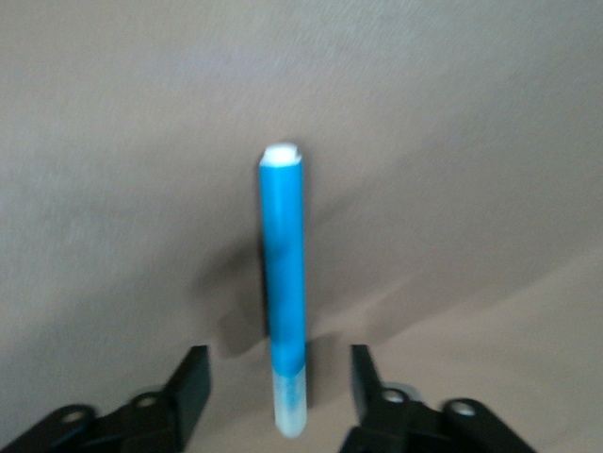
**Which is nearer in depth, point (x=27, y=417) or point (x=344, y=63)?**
point (x=344, y=63)

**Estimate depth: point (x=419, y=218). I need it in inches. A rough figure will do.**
approx. 6 inches

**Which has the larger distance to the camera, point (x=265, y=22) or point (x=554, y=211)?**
point (x=554, y=211)

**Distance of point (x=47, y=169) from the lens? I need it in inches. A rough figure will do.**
approx. 5 inches

